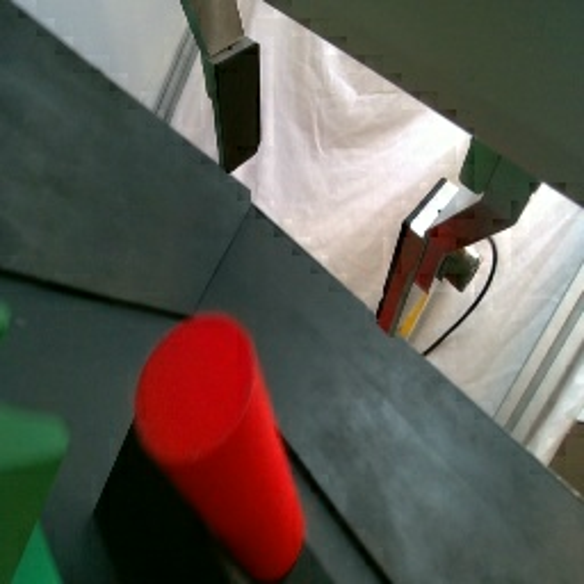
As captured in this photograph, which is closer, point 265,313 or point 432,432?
point 432,432

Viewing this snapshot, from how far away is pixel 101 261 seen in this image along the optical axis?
39.8cm

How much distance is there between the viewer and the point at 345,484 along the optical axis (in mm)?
378

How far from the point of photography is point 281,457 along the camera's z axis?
0.610 ft

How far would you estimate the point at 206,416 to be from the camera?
132mm

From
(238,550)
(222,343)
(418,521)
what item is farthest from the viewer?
(418,521)

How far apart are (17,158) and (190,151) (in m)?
0.237

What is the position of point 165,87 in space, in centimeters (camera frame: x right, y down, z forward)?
(-32.6, -42.3, 96.7)

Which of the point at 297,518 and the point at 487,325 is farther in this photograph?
the point at 487,325

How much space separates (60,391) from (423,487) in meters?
0.349

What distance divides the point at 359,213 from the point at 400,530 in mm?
417

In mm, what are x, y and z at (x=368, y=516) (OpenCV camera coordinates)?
(85, 169, 360)

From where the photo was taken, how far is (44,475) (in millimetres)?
97

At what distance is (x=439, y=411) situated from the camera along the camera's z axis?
16.83 inches

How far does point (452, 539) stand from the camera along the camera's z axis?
0.350 meters

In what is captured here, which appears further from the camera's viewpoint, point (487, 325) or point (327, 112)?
point (327, 112)

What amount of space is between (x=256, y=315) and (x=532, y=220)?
1.369ft

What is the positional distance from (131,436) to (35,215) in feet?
0.791

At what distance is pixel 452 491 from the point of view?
1.232ft

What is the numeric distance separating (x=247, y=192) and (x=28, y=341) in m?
0.423

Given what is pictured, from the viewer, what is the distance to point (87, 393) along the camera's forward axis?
0.283m

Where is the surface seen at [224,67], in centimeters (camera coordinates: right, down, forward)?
(-2.2, -6.2, 12.9)

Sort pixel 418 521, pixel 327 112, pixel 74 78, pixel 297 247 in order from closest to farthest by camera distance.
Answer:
pixel 418 521, pixel 74 78, pixel 297 247, pixel 327 112
